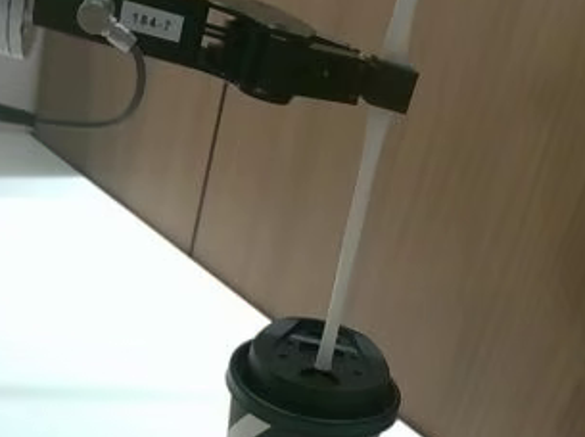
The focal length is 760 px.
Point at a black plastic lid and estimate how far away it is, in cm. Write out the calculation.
Location: (351, 399)
Edge pixels: (232, 357), (400, 399)
Size in the image = sqrt((400 - 232)**2 + (399 - 357)**2) = 173 px
Actual size ~ 8.8 cm
Depth = focal length * actual size / size in the image = 760 * 8.8 / 173 = 38.7 cm
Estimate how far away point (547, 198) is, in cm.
47.0
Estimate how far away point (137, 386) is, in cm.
51.1
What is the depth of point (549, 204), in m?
0.47
